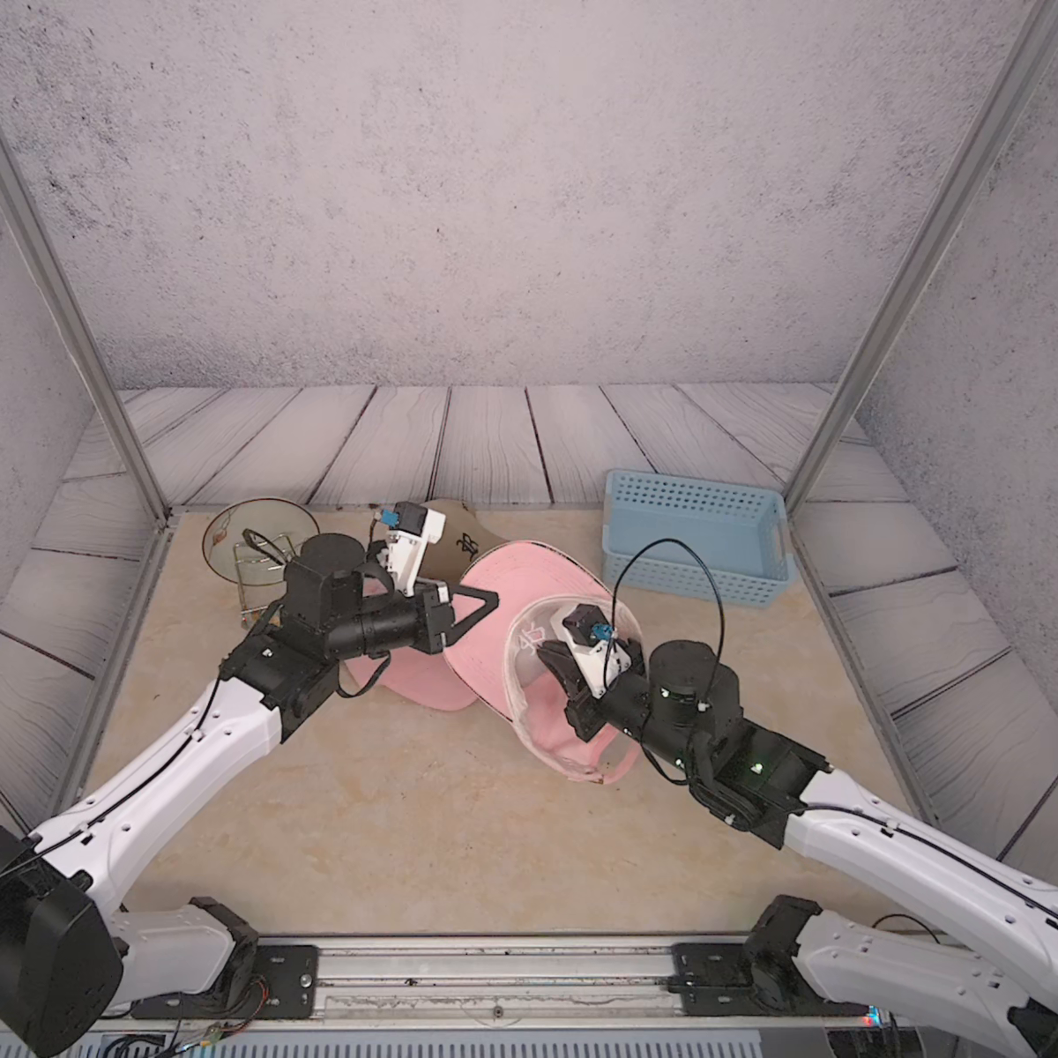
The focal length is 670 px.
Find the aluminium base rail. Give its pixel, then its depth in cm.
(282, 996), 73.3 cm
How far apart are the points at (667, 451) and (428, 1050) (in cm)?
95.1
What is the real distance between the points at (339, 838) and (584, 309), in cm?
81.2
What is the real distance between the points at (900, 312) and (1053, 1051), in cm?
88.5
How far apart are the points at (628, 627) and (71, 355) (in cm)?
88.1
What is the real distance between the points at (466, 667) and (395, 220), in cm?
60.4
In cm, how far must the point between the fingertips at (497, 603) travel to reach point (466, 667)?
7.4
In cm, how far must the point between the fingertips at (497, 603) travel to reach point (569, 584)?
7.8
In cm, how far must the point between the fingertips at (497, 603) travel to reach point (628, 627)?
15.2
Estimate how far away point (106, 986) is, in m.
0.44
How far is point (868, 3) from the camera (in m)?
0.72
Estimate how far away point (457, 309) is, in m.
0.98
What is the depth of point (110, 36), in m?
0.74
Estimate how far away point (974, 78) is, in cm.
76.7
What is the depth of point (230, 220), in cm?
88.8
